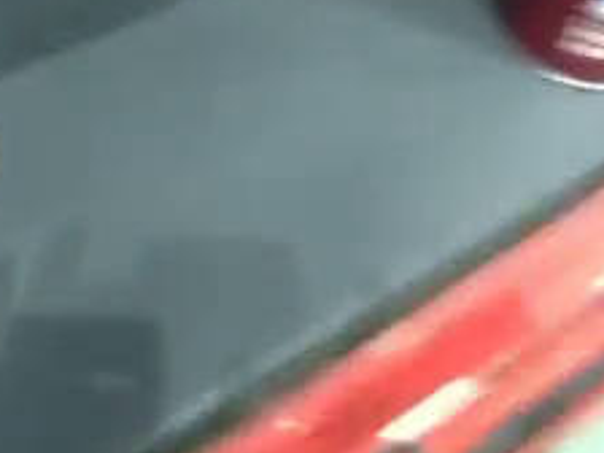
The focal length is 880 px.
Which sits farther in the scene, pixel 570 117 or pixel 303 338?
pixel 570 117

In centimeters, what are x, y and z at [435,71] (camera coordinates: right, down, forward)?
(4.4, -5.2, 29.8)

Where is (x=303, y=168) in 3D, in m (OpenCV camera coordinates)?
(0.000, -0.018, 0.271)

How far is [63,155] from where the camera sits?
26.2 centimetres

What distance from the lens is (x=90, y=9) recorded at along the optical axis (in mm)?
291

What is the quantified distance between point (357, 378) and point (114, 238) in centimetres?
7.9

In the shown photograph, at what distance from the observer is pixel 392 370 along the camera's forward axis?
0.832ft

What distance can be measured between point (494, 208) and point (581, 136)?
44 mm

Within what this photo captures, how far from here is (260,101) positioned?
0.925ft

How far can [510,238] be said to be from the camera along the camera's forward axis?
0.890 ft

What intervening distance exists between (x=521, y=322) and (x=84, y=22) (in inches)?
6.78

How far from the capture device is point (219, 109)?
0.912 feet

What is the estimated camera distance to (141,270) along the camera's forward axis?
247 mm

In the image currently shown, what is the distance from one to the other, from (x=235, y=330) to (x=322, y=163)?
2.43 inches

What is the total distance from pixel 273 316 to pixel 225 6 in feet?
0.377

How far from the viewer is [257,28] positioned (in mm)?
297

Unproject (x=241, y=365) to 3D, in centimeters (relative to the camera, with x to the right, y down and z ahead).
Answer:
(-1.6, 3.7, 23.8)

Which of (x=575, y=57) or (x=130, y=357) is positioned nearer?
(x=130, y=357)

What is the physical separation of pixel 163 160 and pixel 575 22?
135mm

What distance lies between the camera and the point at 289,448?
242 mm

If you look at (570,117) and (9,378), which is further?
(570,117)
